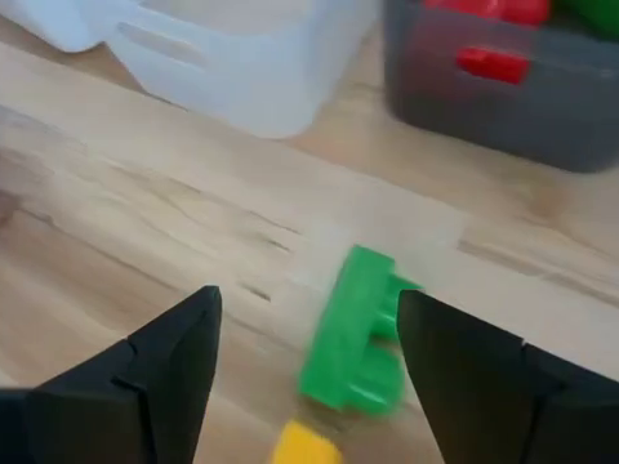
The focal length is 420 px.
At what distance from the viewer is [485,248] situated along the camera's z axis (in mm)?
208

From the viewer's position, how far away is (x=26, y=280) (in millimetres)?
216

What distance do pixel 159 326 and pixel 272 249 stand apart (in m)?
0.14

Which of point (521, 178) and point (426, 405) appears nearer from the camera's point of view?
point (426, 405)

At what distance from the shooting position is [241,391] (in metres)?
0.19

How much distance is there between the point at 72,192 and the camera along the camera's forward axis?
234mm

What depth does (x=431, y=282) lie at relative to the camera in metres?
0.20

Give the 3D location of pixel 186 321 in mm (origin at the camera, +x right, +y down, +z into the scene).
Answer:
(-24, 18, 81)

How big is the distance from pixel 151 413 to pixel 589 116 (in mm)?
197

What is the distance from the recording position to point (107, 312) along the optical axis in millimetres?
207

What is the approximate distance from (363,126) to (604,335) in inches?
5.84

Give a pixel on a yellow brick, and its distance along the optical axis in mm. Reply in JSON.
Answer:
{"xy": [302, 444], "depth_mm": 152}

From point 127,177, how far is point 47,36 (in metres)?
0.12

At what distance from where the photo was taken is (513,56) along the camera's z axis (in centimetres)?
16.4

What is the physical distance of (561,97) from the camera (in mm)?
175

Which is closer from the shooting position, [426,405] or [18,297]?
[426,405]

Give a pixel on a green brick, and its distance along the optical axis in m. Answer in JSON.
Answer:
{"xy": [355, 328], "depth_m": 0.166}

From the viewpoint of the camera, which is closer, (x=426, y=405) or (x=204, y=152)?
(x=426, y=405)

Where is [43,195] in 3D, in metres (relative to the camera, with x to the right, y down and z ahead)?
(-0.158, -0.022, 0.235)
